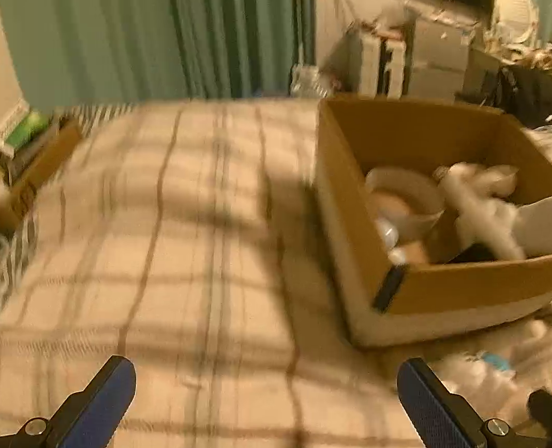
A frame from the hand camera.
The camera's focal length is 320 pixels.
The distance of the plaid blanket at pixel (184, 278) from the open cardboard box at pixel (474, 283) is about 17.4 centimeters.
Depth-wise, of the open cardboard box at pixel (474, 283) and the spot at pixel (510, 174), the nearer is the open cardboard box at pixel (474, 283).
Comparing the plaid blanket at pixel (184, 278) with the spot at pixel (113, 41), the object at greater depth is the spot at pixel (113, 41).
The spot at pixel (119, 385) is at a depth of 8.4 centimeters.
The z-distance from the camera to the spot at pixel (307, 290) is 22.1 centimeters.
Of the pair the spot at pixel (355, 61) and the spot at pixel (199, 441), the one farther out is the spot at pixel (355, 61).
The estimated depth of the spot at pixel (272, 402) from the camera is 14.5 centimeters.
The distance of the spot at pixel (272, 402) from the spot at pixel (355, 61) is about 204.1 centimeters.
